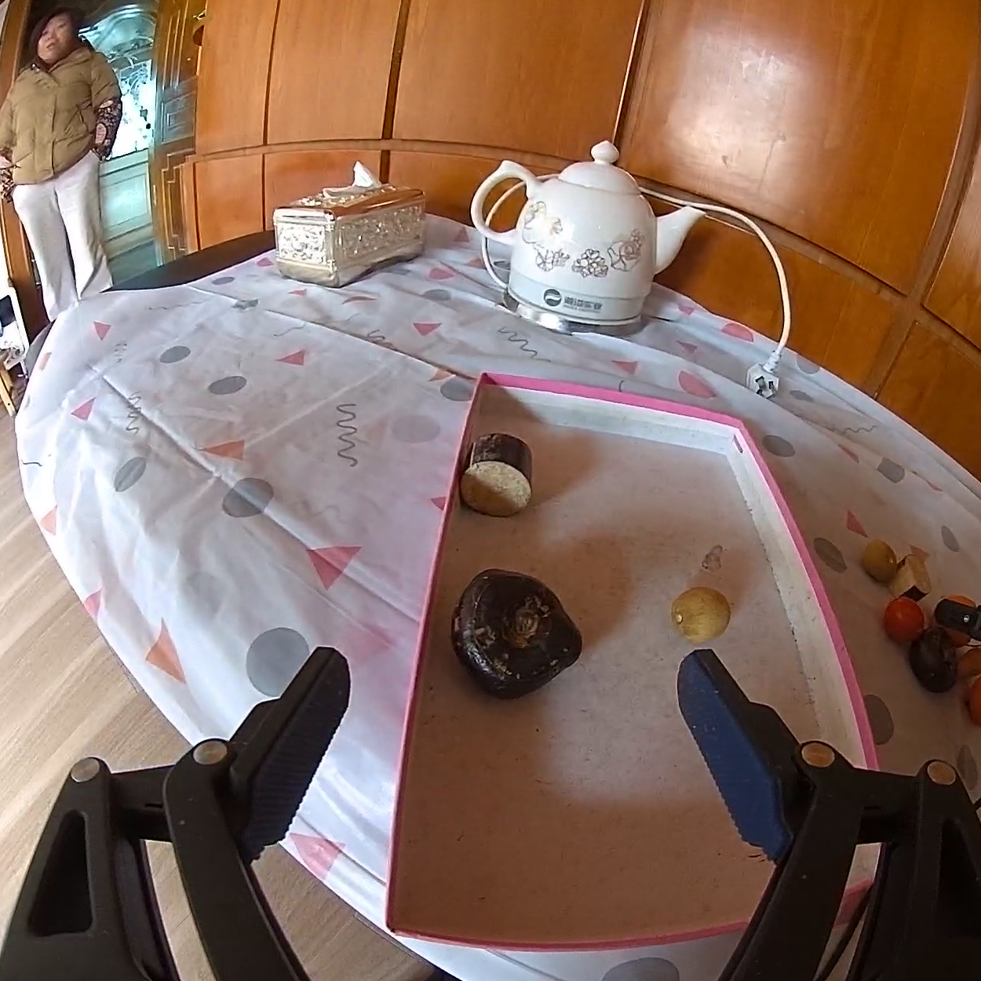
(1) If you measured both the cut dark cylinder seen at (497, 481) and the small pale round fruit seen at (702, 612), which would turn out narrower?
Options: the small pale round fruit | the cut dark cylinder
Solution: the small pale round fruit
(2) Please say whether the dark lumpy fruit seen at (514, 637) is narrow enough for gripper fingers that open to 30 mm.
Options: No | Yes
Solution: No
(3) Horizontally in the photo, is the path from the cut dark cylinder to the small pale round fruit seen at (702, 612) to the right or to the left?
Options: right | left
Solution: right
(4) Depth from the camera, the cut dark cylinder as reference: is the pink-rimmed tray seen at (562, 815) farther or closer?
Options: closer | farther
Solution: closer
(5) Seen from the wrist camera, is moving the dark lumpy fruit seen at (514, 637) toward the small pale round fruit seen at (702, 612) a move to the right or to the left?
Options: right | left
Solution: right
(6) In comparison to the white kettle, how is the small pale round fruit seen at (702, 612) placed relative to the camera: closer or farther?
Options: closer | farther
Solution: closer
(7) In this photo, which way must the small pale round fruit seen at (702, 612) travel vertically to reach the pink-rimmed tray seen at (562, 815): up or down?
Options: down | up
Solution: down
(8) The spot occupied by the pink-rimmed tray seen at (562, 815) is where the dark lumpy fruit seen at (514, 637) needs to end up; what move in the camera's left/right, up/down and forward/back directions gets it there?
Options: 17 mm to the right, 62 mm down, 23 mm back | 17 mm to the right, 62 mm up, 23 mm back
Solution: 17 mm to the right, 62 mm down, 23 mm back
